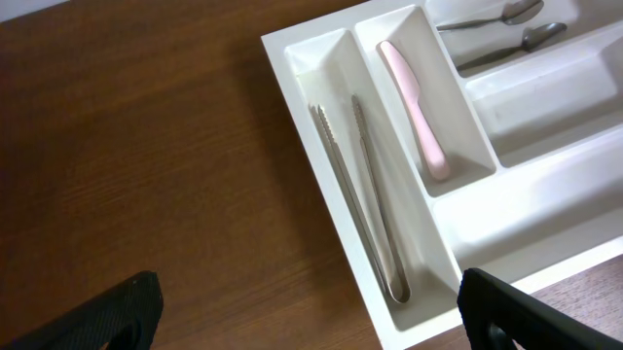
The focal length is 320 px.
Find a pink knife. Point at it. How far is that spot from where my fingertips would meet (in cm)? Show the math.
Where the fingertips would meet: pixel (309, 287), depth ~ 9.5 cm
Pink knife: pixel (401, 71), depth ~ 37.1 cm
Forward = object depth - fingertip depth = 37.1 - 9.5 = 27.6 cm
Right of the fingertips ~ 10.6 cm
Down from the fingertips ~ -15.7 cm
Distance = sqrt(forward**2 + right**2 + down**2) = sqrt(27.6**2 + 10.6**2 + (-15.7)**2) = 33.5 cm
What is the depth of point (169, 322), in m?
0.326
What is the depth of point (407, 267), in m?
0.343
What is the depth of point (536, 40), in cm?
37.7
